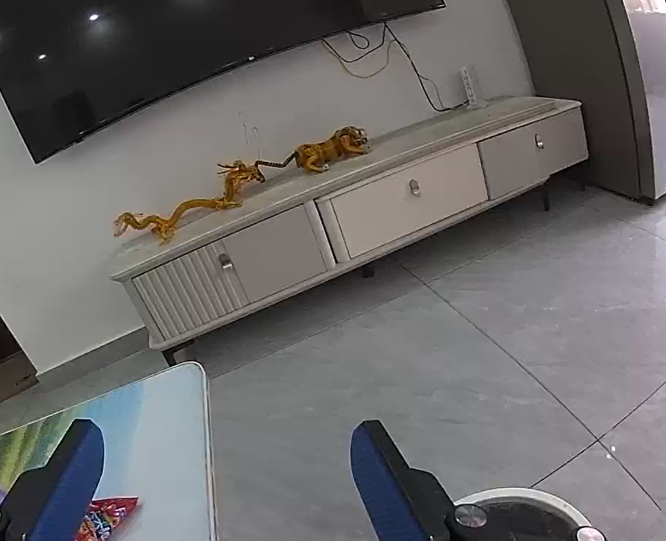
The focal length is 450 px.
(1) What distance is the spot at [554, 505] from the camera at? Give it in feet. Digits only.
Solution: 1.4
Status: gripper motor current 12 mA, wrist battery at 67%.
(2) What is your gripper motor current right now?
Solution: 12 mA
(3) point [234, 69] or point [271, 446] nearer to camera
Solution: point [271, 446]
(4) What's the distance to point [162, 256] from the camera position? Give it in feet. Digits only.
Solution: 4.0
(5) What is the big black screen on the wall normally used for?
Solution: Watching shows and videos
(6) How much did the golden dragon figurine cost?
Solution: I can't tell what the dragon figurine cost just from looking at it.
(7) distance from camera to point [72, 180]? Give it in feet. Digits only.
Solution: 4.3
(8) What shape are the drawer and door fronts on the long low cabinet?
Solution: They are rectangular.
